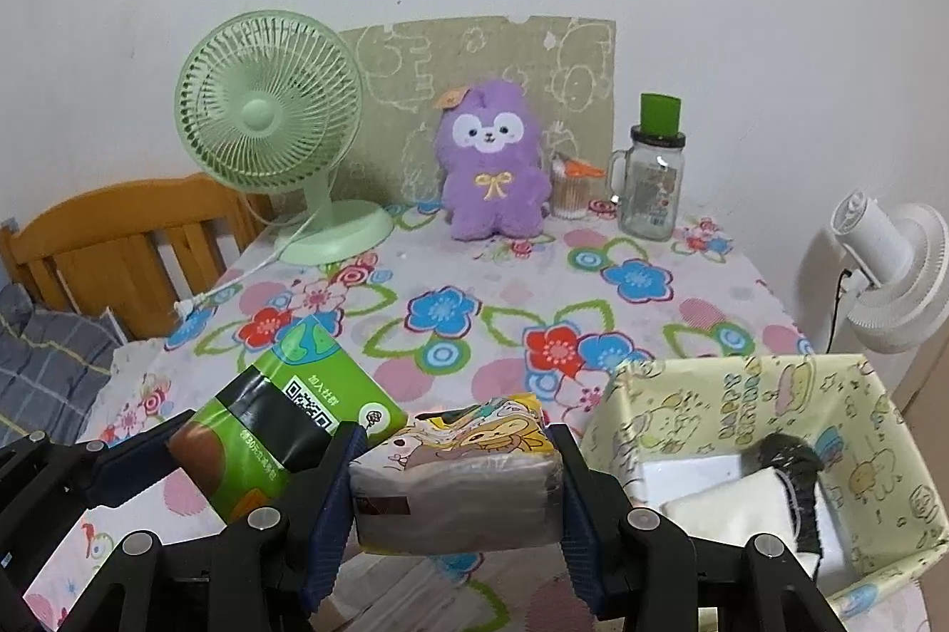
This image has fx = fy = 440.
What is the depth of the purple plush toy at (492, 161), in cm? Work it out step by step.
Physical size ≈ 12.9 cm
Edge pixels: (442, 168), (540, 155)
Apparent size = sqrt((540 - 442)^2 + (168 - 155)^2) = 99 px
Depth = focal length * physical size / apparent size = 440 * 12.9 / 99 = 57.3 cm
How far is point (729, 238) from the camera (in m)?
0.53
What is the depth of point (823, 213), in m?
0.60
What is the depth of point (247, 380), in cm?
13.4
